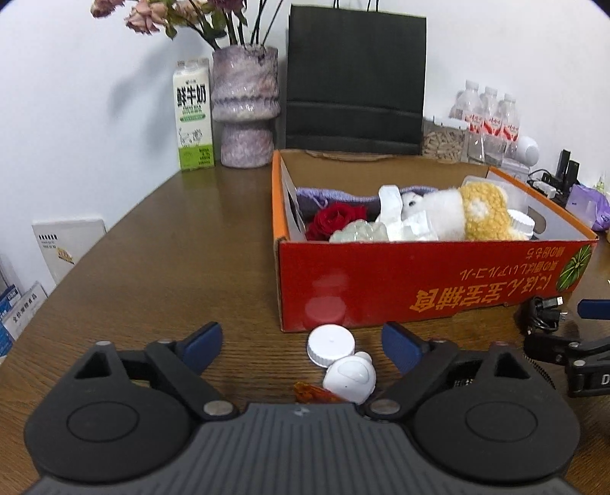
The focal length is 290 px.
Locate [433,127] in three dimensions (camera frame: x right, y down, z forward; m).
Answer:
(0.251, -0.246, 0.468)

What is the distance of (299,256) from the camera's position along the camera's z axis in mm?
149

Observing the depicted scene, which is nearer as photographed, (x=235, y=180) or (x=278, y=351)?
(x=278, y=351)

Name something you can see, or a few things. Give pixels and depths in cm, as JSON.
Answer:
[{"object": "white cap", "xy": [331, 345], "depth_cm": 16.4}, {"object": "milk carton", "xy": [193, 118], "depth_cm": 48.1}, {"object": "red cardboard box", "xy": [419, 282], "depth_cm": 16.6}, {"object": "plush toy", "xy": [458, 213], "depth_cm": 22.2}]

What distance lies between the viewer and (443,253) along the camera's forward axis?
0.506 feet

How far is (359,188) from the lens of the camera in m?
0.368

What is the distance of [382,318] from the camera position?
18.4 centimetres

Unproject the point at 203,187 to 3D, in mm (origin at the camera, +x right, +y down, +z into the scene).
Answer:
(-162, -111, 436)

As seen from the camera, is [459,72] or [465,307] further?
[459,72]

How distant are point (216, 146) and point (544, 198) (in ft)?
1.940

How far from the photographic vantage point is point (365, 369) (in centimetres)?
14.5

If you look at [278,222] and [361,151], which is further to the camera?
[361,151]

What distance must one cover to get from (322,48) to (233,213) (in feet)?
1.106

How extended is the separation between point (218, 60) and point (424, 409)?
1.818 ft

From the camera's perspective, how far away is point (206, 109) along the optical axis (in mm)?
479

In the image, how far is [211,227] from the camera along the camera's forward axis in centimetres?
31.6

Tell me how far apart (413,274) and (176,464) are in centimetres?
15.5

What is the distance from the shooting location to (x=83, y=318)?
0.185 metres
